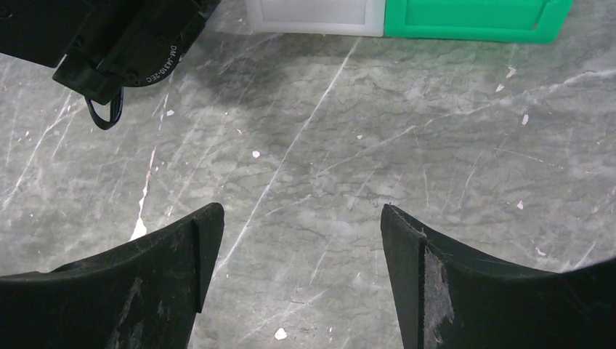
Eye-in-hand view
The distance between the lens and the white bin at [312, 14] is 26 centimetres.
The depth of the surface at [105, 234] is 33 centimetres.
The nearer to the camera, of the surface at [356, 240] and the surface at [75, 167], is the surface at [356, 240].
